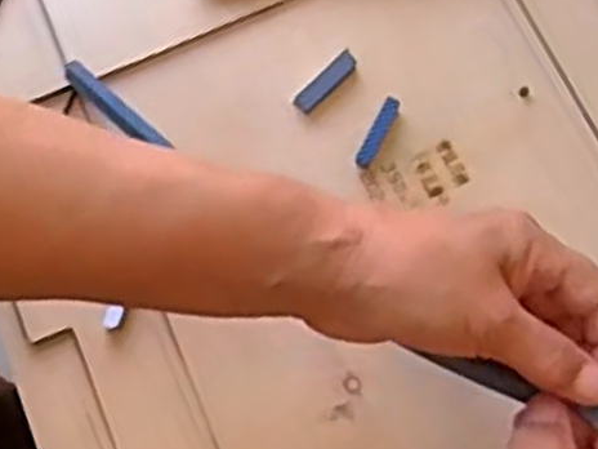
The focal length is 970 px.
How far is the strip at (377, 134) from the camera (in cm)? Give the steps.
Edge pixels: (397, 99), (358, 169)
Real size ≈ 4.6 cm
Apparent size = √((397 - 358)² + (169 - 99)²) = 80 px
Distance = focal length × real size / apparent size = 970 × 4.6 / 80 = 55.8 cm
